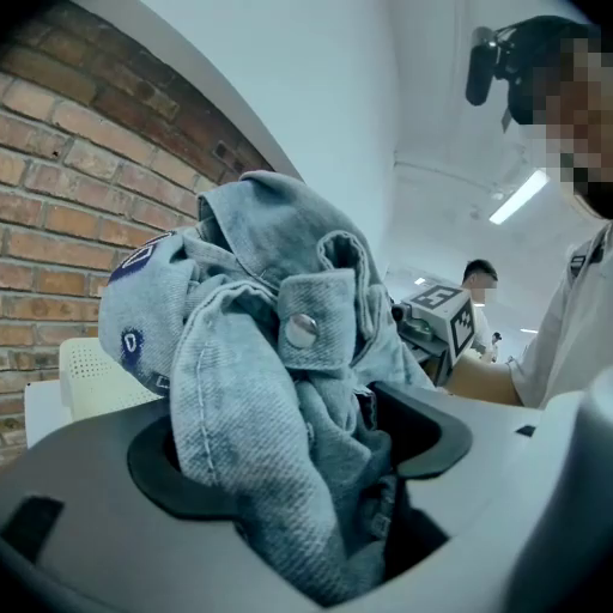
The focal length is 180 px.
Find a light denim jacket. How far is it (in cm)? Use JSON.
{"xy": [249, 358], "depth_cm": 7.1}
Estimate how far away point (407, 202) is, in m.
2.548
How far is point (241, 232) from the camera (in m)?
0.096
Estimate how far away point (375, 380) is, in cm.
9.5
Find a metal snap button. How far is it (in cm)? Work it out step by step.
Position in the image: (303, 327)
Edge pixels: (285, 323), (315, 338)
Size in the image = √((315 − 285)² + (338 − 323)²) = 34 px
Physical size ≈ 1.5 cm
Depth = focal length × physical size / size in the image = 180 × 1.5 / 34 = 7.9 cm
